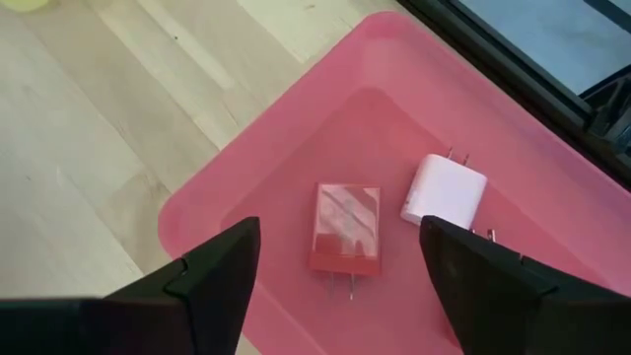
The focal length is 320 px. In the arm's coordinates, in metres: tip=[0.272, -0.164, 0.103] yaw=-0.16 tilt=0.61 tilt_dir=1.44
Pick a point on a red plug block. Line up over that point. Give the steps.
Red plug block: pixel (345, 229)
Spot straight below the gripper: (334, 244)
Offset right in the image ≈ 0.007 m
Offset up in the image ≈ 0.009 m
Image right, in the arm's axes = (cos(yaw), sin(yaw)) = (cos(-0.16), sin(-0.16)) = (0.987, -0.159)
Image up, in the arm's axes = (-sin(yaw), cos(yaw)) = (0.159, 0.987)
Move = offset right × image right + offset up × image up = 0.007 × (0.987, -0.159) + 0.009 × (0.159, 0.987) = (0.008, 0.008) m
New position = tip + move = (0.272, -0.164) + (0.008, 0.008) = (0.280, -0.156) m
Length of the move = √(0.008² + 0.008²) = 0.011 m
Lined up before the move (within 0.02 m)? 0.011 < 0.02, so yes
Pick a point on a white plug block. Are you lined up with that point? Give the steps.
White plug block: pixel (444, 190)
Spot straight below the gripper: (334, 244)
Offset right in the image ≈ 0.070 m
Offset up in the image ≈ 0.034 m
Image right, in the arm's axes = (cos(yaw), sin(yaw)) = (cos(-0.16), sin(-0.16)) = (0.987, -0.159)
Image up, in the arm's axes = (-sin(yaw), cos(yaw)) = (0.159, 0.987)
Move = offset right × image right + offset up × image up = 0.070 × (0.987, -0.159) + 0.034 × (0.159, 0.987) = (0.074, 0.022) m
New position = tip + move = (0.272, -0.164) + (0.074, 0.022) = (0.346, -0.142) m
Length of the move = √(0.074² + 0.022²) = 0.077 m
Lined up (within 0.02 m)? 0.077 ≥ 0.02, so no
